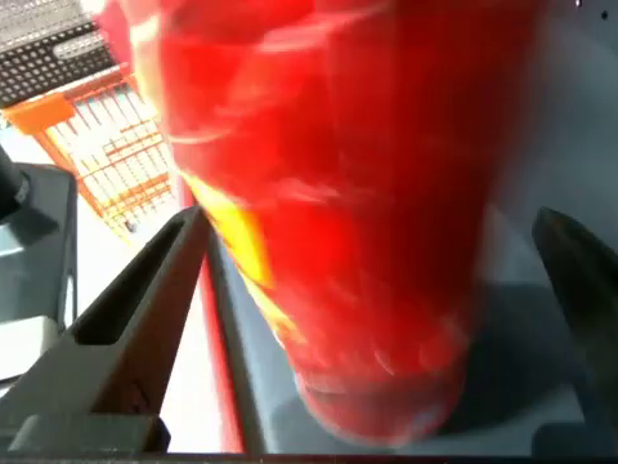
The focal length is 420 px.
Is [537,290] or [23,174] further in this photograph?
[23,174]

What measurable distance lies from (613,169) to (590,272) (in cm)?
18.0

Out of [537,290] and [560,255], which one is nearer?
[560,255]

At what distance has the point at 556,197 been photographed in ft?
0.721

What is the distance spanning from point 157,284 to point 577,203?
8.58 inches

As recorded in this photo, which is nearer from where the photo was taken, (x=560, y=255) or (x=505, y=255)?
(x=560, y=255)

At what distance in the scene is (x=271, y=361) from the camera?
7.31 inches

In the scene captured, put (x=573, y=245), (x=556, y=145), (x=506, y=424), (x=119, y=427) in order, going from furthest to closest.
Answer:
(x=556, y=145) > (x=506, y=424) > (x=573, y=245) > (x=119, y=427)

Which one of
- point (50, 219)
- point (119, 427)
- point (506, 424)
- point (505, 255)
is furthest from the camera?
point (50, 219)

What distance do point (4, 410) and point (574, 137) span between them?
288 millimetres

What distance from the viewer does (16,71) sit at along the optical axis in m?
0.575

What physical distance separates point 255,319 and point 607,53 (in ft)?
1.010

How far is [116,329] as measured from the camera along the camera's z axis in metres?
0.085

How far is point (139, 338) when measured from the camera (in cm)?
8.2

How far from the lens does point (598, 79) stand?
0.275 m

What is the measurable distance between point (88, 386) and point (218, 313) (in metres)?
0.137

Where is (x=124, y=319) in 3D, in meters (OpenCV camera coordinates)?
(-0.037, 0.017, 0.088)

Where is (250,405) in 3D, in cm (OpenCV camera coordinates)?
(-2.4, 7.1, 17.6)

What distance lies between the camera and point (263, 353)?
189mm

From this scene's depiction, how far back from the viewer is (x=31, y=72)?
58.5 cm

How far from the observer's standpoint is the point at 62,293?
381mm

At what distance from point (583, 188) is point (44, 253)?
1.437 ft

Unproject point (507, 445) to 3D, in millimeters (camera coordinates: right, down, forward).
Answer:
(76, 81, 154)
